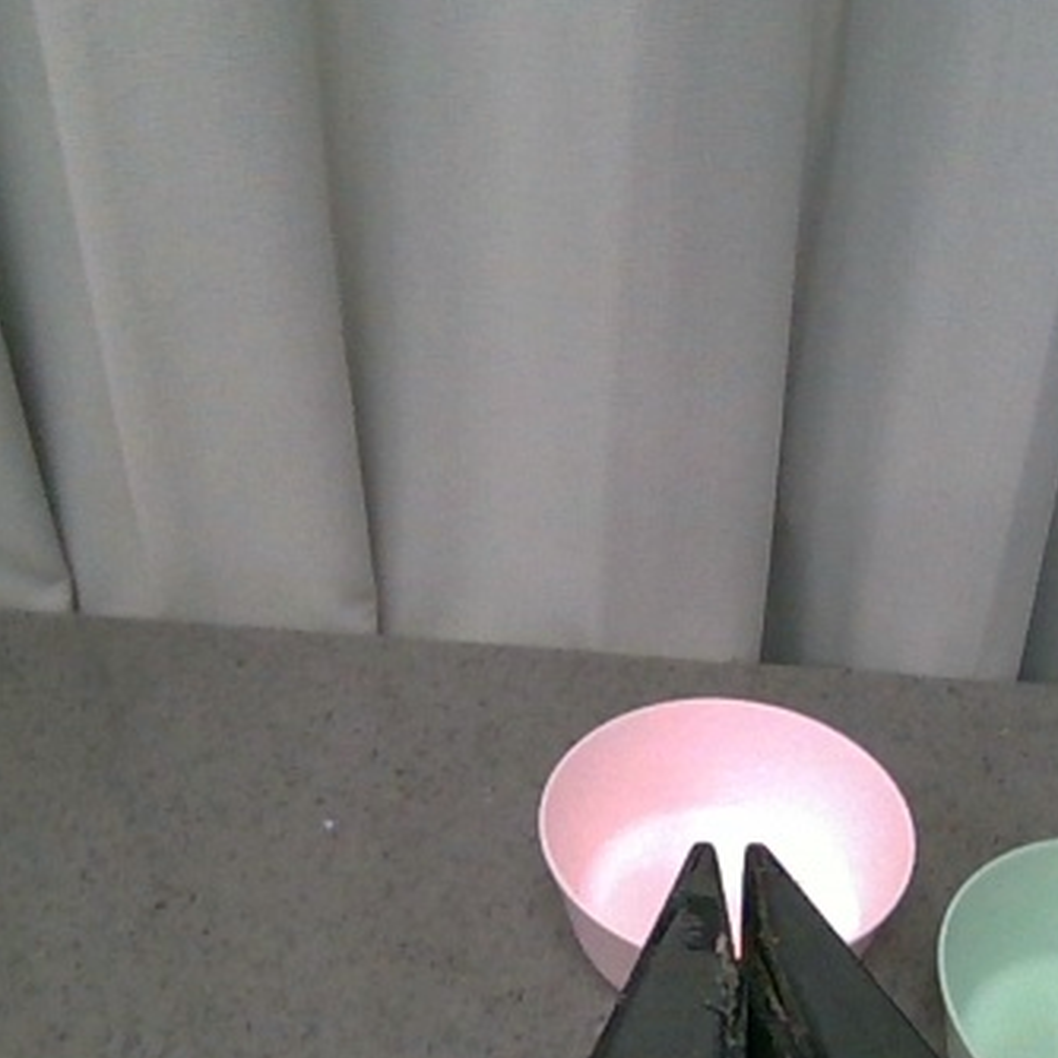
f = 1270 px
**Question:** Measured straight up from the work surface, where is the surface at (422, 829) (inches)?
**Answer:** roughly 0.0 inches

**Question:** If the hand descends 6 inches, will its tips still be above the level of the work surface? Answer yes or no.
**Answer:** yes

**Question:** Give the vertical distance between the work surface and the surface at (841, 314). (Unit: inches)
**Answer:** roughly 6.2 inches

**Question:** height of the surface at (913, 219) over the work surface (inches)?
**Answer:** roughly 7.8 inches

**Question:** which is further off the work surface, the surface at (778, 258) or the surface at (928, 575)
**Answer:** the surface at (778, 258)

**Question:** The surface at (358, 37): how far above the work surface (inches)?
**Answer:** roughly 10.1 inches

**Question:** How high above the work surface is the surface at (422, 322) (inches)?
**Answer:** roughly 6.0 inches

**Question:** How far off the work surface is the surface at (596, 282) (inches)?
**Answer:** roughly 7.0 inches

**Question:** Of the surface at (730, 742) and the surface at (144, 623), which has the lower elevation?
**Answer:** the surface at (144, 623)

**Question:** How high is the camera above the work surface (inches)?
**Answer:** roughly 12.7 inches

